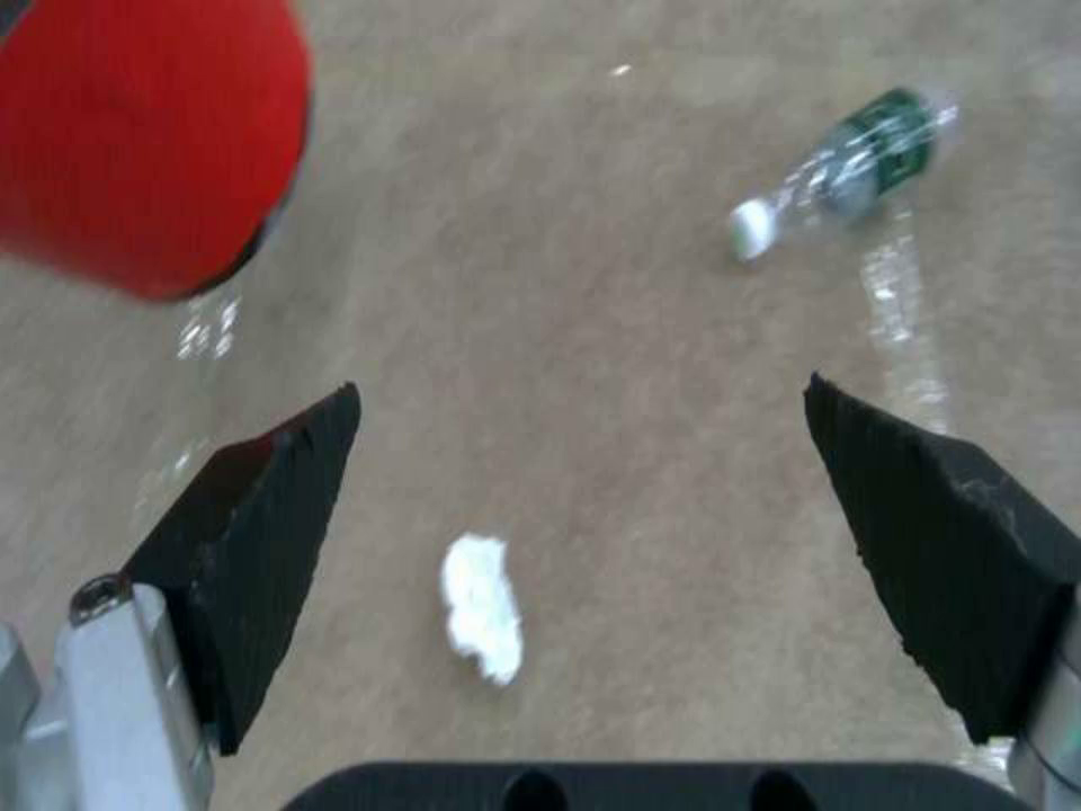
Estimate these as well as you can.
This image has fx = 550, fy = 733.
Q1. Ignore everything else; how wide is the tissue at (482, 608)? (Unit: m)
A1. ~0.044 metres

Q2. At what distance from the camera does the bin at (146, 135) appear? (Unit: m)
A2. ~0.210 metres

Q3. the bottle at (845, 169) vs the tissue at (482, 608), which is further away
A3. The bottle

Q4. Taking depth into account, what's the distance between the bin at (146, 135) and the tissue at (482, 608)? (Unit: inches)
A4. ~9.5 inches

